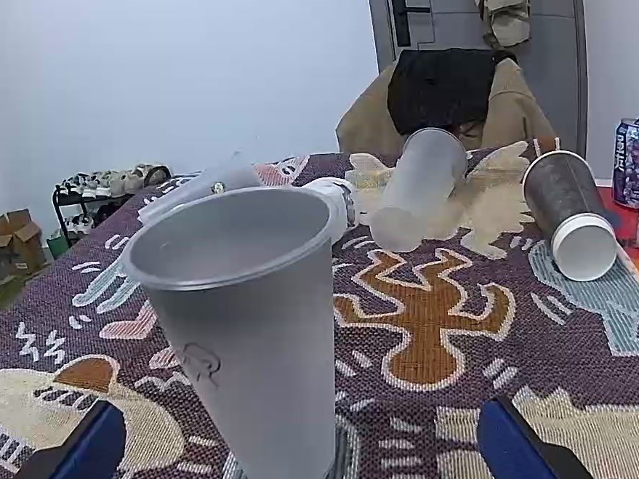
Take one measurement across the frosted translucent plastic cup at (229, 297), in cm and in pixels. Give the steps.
Physical size: about 12.7 cm
Opposite edges: (229, 192), (230, 449)
Size in the image = sqrt((230 - 229)^2 + (449 - 192)^2) = 257 px
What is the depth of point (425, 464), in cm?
23.0
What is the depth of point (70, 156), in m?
2.156
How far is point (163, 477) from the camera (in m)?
0.248
